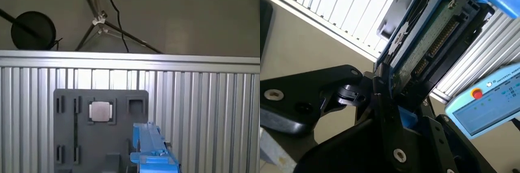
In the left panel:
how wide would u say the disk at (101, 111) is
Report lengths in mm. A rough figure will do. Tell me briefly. Around 51 millimeters across.
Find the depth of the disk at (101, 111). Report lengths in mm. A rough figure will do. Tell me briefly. About 511 millimeters from the camera.
